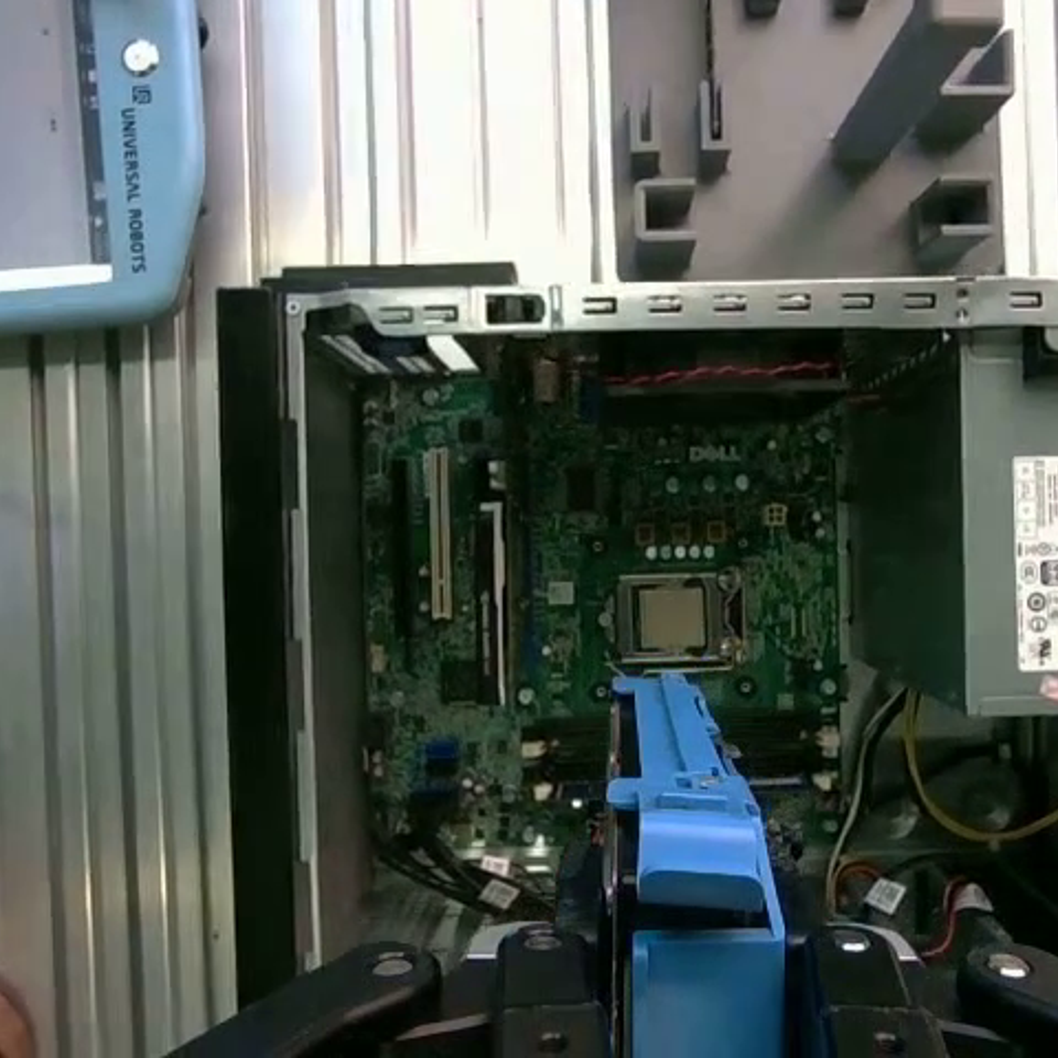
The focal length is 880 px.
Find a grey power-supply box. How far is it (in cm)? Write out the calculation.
Pixel: (1023, 552)
Edge pixels: (1018, 336), (1018, 715)
Size in the image = 715 - 336 = 379 px
Physical size ~ 13.7 cm
Depth = focal length * physical size / size in the image = 880 * 13.7 / 379 = 31.8 cm
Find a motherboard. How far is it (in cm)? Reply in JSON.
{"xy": [627, 571], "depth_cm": 44.8}
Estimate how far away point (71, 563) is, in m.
0.458
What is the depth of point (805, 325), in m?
0.296
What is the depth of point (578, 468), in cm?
44.8
